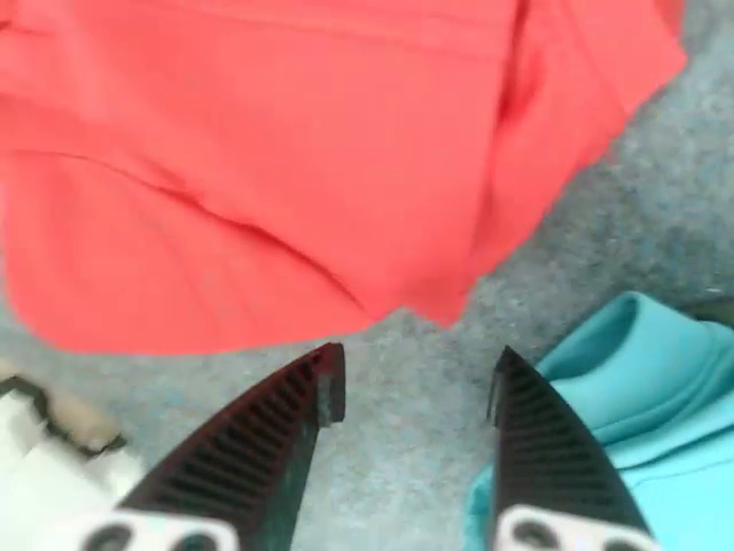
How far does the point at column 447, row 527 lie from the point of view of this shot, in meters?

Roughly 0.233 meters from the viewpoint.

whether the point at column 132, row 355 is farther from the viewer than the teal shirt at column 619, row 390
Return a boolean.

True

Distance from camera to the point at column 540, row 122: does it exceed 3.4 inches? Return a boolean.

True

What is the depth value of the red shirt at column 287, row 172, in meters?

0.149 meters.

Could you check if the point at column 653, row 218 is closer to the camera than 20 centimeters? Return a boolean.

True

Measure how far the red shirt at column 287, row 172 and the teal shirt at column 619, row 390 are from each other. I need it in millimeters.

About 107 millimeters apart.

